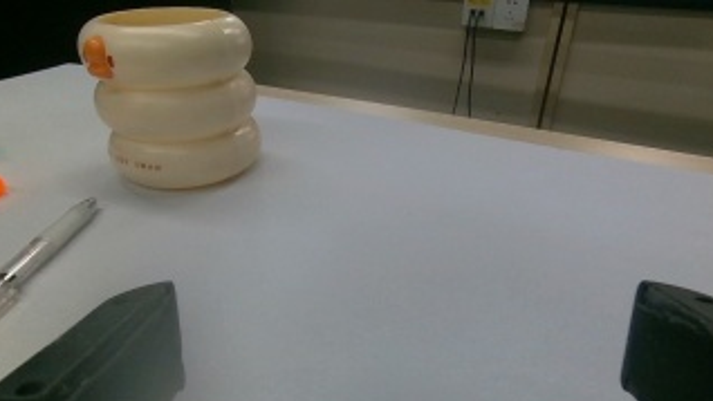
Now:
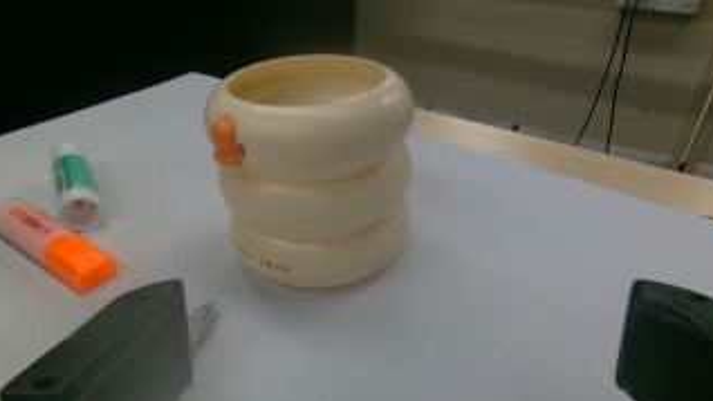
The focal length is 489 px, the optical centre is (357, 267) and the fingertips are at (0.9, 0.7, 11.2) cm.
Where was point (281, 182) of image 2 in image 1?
[146, 91]
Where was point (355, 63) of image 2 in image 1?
[202, 11]
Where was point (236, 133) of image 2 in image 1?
[105, 47]
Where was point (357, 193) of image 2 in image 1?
[210, 102]
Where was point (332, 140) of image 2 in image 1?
[185, 53]
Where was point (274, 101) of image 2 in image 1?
[136, 25]
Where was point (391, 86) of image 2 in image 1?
[231, 22]
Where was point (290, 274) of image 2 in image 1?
[161, 172]
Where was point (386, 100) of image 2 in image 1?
[227, 31]
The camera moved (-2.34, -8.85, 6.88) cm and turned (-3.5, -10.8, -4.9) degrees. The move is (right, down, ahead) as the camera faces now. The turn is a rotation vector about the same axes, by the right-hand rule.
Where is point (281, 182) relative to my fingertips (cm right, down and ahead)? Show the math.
Same point in image 1: (146, 91)
Lens distortion: small
With the camera's turn undone = (146, 91) rotated by (3.5, 10.8, 4.9) degrees = (261, 55)
Parallax in y = 55 - 182 = -127 px
Pixels from centre = 55 - 267 = -212 px
Depth = (focal length * move down - pixels from centre * move ahead) / parallax = (489 * (-8.85) - (-212) * 6.88) / (-127) = (-4327.65 - (-1458.56)) / (-127) = -2869.09 / (-127) = 22.6 cm
Right of the camera = (x - centre x) * depth / focal length = (281 - 357) * 22.6 / 489 = -3.5 cm
Down from the camera = (y - centre y) * depth / focal length = (182 - 267) * 22.6 / 489 = -3.9 cm
From the fingertips = (right, down, depth) - fingertips = (-3.5, -3.9, 22.6) - (0.9, 0.7, 11.2) = (-4.4, -4.6, 11.4) cm
Between the fingers? no
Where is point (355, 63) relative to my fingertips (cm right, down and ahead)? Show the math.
Same point in image 1: (202, 11)
Lens distortion: small
With the camera's turn undone = (202, 11) rotated by (3.5, 10.8, 4.9) degrees = (318, -26)
Parallax in y = -26 - 63 = -89 px
Pixels from centre = -26 - 267 = -293 px
Depth = (focal length * move down - pixels from centre * move ahead) / parallax = (489 * (-8.85) - (-293) * 6.88) / (-89) = (-4327.65 - (-2015.84)) / (-89) = -2311.81 / (-89) = 26.0 cm
Right of the camera = (x - centre x) * depth / focal length = (355 - 357) * 26.0 / 489 = -0.1 cm
Down from the camera = (y - centre y) * depth / focal length = (63 - 267) * 26.0 / 489 = -10.8 cm
From the fingertips = (right, down, depth) - fingertips = (-0.1, -10.8, 26.0) - (0.9, 0.7, 11.2) = (-1.0, -11.5, 14.8) cm
Between the fingers? no
